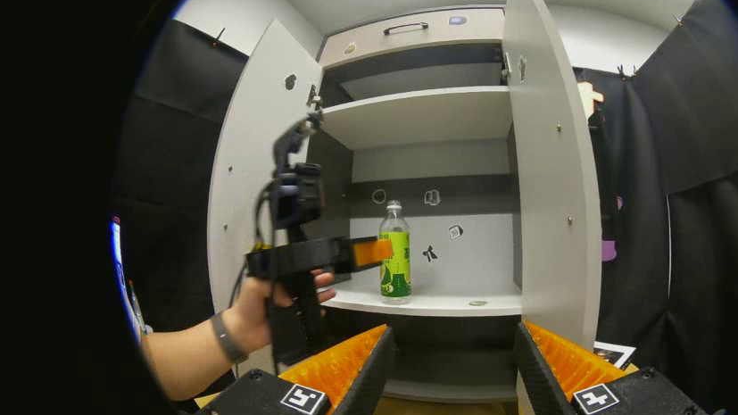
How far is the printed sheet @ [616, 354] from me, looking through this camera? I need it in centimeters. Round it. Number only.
31
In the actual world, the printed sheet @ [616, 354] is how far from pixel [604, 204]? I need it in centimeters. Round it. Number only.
63
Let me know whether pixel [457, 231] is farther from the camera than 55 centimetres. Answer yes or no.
yes
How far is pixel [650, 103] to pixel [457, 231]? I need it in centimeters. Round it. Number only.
110
